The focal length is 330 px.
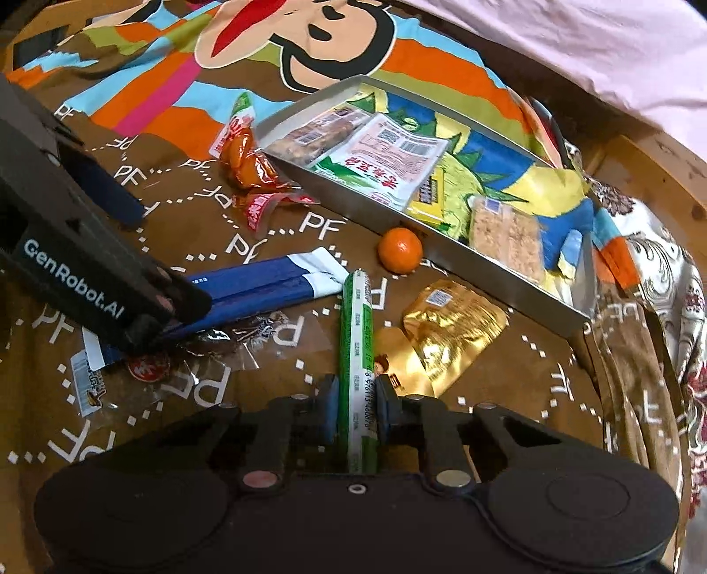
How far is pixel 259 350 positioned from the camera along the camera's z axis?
0.544ft

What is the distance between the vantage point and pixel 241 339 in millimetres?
165

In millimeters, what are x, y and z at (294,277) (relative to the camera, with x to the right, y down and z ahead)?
(-39, -16, 200)

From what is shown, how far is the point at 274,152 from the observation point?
0.264 m

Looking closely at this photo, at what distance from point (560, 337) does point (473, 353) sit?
0.107 m

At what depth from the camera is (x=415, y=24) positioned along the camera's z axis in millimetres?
415

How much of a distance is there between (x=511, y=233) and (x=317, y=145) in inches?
7.68

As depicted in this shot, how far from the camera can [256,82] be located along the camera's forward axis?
33.9 cm

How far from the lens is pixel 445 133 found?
387 millimetres

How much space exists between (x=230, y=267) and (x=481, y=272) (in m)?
0.177

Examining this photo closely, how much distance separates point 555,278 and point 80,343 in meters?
0.371

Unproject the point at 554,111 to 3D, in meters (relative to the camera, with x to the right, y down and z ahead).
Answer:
(0.492, -0.482, 0.615)

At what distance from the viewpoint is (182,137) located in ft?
0.906

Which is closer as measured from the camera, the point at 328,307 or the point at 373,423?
the point at 373,423

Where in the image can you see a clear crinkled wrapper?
(146,371)

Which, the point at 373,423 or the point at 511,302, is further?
the point at 511,302

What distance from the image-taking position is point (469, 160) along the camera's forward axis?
0.367m

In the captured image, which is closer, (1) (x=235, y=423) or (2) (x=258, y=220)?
(1) (x=235, y=423)

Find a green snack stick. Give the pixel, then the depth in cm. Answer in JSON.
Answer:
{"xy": [357, 335], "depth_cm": 16.4}
